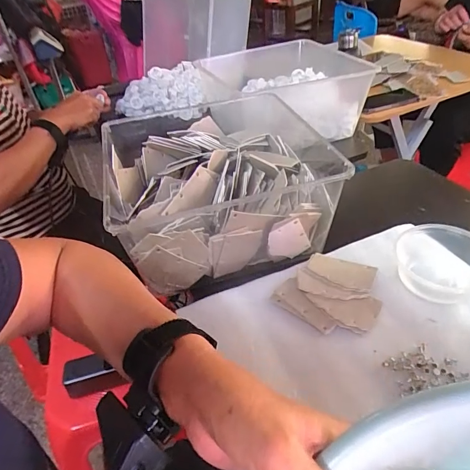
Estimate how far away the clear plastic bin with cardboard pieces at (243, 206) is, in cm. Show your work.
Endpoints: (103, 172), (353, 172)
Real size ≈ 39.1 cm
Apparent size = 353 − 103 = 250 px
Focal length ≈ 380 px
Distance from the camera = focal length × real size / apparent size = 380 × 39.1 / 250 = 59.4 cm
